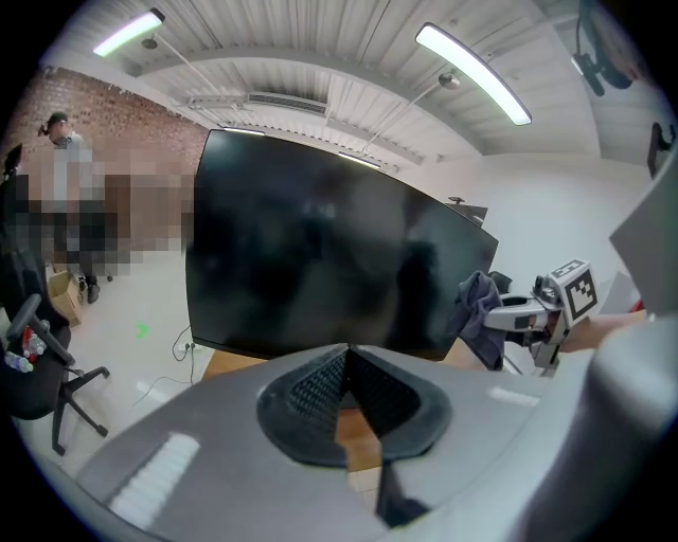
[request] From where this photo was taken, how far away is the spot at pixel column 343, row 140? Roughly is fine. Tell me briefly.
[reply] Roughly 3604 mm.
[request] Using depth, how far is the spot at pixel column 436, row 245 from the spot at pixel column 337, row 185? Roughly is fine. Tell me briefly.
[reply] It's about 204 mm.
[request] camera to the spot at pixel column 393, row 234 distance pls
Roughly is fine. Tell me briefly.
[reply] It's 243 mm away.
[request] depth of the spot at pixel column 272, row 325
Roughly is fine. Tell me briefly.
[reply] Approximately 242 mm.
